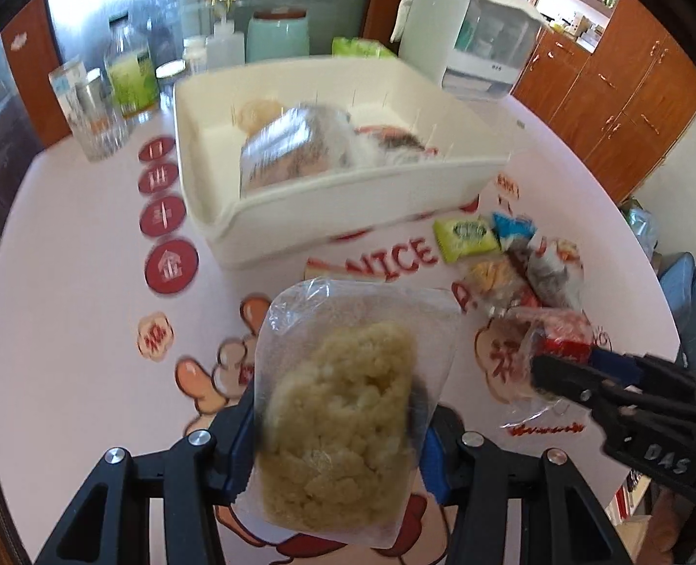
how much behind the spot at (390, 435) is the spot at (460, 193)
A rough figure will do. The spot at (460, 193) sits 0.21 m further back.
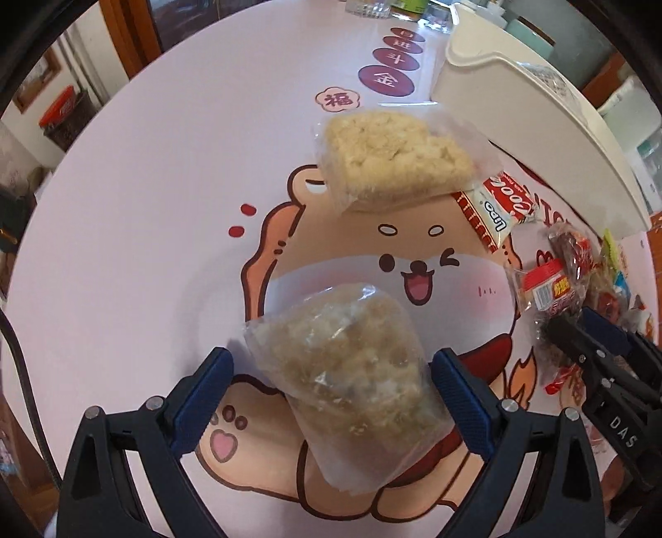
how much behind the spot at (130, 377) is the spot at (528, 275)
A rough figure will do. The spot at (528, 275) sits 0.02 m further back.
